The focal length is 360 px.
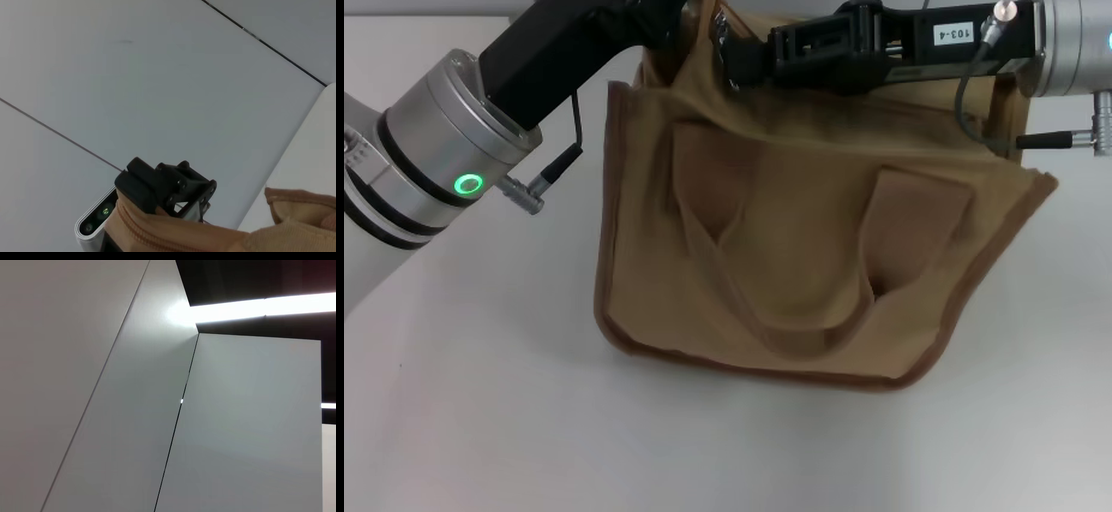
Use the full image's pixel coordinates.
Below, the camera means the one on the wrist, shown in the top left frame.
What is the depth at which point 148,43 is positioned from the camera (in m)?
0.783

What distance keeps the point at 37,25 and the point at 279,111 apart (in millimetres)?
557

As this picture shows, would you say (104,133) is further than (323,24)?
Yes

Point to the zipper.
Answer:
(173, 246)

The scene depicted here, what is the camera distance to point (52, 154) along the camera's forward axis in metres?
0.763

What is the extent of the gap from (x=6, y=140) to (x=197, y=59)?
437 mm

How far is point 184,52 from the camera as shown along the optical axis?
0.794 meters

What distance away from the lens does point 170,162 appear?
79.5cm

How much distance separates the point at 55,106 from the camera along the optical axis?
2.498 ft

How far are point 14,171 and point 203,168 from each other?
39.8 centimetres

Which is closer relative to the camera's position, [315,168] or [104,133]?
[315,168]

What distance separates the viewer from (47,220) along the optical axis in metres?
0.765

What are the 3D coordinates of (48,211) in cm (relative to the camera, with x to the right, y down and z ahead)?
(-25.0, 17.9, 76.5)

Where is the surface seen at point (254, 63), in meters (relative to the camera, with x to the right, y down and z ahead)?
(0.197, -0.142, 0.816)

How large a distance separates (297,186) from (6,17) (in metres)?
0.669

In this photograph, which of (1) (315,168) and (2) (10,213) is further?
(2) (10,213)

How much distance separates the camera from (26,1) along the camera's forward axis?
74.9 centimetres

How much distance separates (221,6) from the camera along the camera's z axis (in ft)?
2.591
